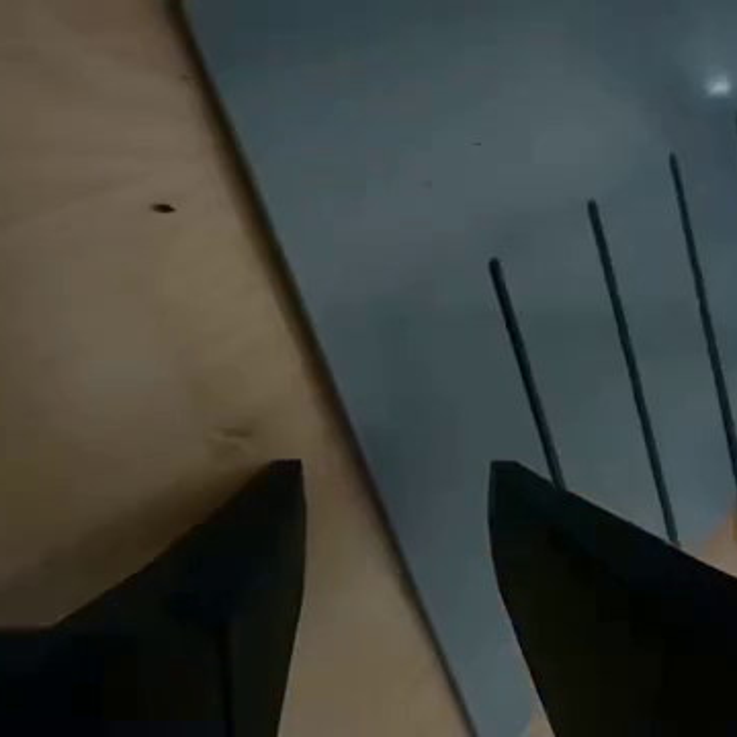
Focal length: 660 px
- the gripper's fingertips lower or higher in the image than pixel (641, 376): lower
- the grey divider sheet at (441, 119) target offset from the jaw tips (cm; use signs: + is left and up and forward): [-0.9, 5.8, 3.5]
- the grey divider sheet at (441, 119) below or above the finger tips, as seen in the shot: above
